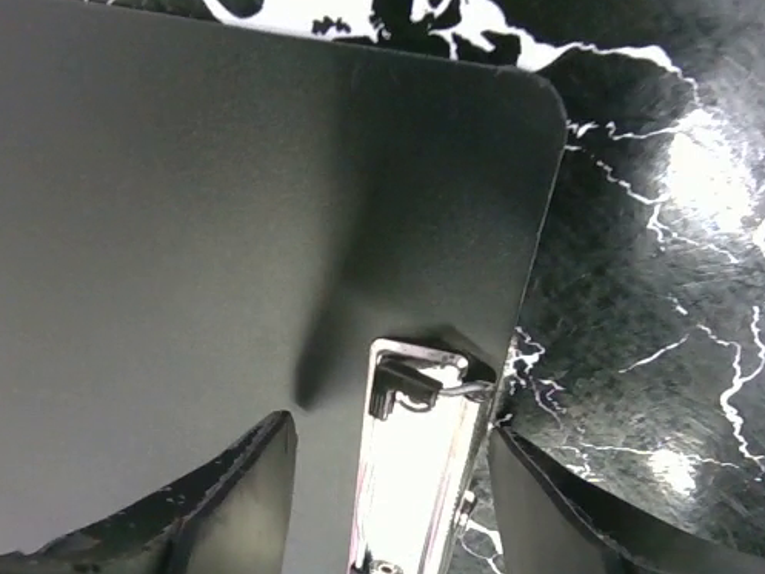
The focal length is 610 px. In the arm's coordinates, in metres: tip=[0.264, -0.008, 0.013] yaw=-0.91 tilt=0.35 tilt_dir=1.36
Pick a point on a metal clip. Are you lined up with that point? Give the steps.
Metal clip: pixel (430, 394)
Where the gripper would land: (389, 432)
Gap right in the picture: about 0.010 m
Gap up in the picture: about 0.015 m
Picture right, in the arm's axes = (cos(yaw), sin(yaw)) = (cos(-0.91), sin(-0.91)) = (0.614, -0.790)
Picture up, in the arm's axes = (-sin(yaw), cos(yaw)) = (0.790, 0.614)
Move = gap right * picture right + gap up * picture up = 0.010 * (0.614, -0.790) + 0.015 * (0.790, 0.614) = (0.018, 0.001) m
Goal = tip + move = (0.264, -0.008) + (0.018, 0.001) = (0.282, -0.007) m
Length of the move = sqrt(0.018^2 + 0.001^2) = 0.018 m
Lined up (within 0.02 m)? 0.018 < 0.02, so yes
